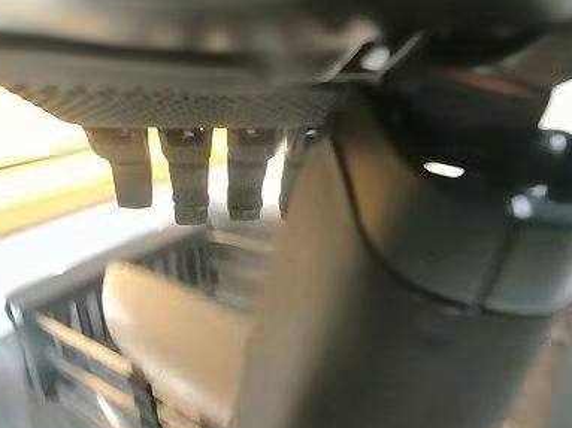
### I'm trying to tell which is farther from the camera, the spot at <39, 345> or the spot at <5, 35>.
The spot at <39, 345>, I'd say.

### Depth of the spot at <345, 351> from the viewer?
It's roughly 6.5 centimeters from the lens.

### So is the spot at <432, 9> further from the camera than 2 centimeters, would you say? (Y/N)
Y

